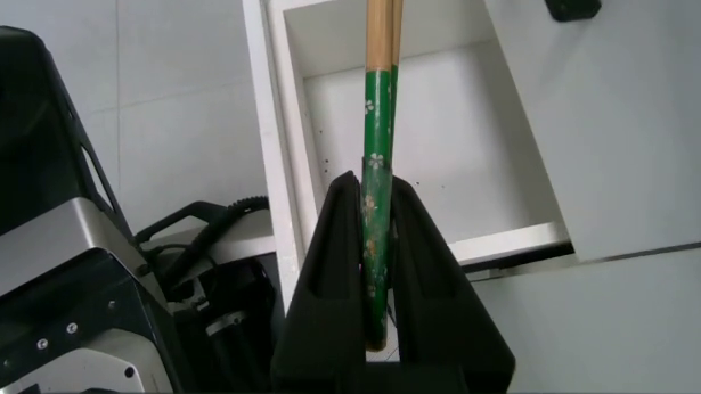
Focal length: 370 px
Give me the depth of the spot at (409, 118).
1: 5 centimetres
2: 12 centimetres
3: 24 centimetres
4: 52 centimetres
4
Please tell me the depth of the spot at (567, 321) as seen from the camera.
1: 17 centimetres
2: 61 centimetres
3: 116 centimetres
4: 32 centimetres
4
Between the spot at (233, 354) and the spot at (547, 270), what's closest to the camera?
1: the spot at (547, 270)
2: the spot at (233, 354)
1
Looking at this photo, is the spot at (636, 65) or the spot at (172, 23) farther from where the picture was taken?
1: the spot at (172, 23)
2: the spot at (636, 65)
1
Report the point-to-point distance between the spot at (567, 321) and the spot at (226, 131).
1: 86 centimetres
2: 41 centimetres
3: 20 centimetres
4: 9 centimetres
1
